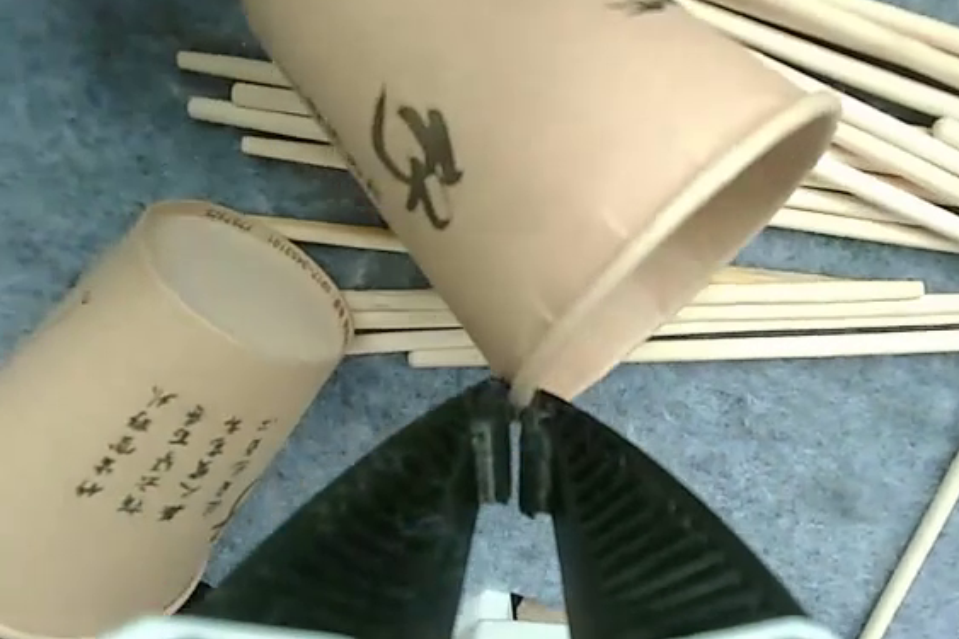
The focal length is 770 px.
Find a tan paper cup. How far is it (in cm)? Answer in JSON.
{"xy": [157, 392], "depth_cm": 15.3}
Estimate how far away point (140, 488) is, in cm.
16.1
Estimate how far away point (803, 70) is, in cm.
18.3
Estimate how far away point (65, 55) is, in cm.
18.8
